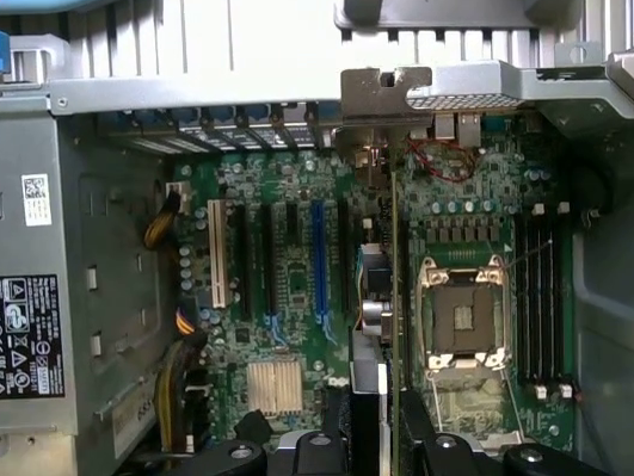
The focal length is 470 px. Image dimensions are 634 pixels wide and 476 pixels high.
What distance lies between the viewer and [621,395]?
0.32 m

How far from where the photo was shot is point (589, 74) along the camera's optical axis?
9.43 inches

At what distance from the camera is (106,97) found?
0.23 metres

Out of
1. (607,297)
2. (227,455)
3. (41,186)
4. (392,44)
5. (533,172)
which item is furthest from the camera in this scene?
(392,44)

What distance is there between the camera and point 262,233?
1.258ft

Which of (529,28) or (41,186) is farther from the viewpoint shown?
(529,28)

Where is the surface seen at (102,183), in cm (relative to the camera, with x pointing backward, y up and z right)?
(-28.3, 3.3, -12.8)

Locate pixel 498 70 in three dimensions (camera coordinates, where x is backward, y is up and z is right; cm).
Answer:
(-22.4, 8.2, 8.9)

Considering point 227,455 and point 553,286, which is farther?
point 553,286

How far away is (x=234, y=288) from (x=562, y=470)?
1.042 feet

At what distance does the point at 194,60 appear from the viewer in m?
0.40

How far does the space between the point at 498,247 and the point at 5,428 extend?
1.139 feet

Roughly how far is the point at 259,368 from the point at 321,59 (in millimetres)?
262

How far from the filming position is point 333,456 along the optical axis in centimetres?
9.3

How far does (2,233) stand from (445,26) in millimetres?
348

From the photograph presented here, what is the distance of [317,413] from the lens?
39.1cm

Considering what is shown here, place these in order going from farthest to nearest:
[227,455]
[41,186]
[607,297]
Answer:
1. [607,297]
2. [41,186]
3. [227,455]

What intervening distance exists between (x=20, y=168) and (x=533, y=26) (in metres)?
0.39

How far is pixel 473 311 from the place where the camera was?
0.38 meters

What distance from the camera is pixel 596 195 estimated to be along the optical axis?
13.16 inches

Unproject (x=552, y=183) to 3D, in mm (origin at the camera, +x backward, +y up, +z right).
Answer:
(-372, 45, 191)

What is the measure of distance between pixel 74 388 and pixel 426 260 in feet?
0.85
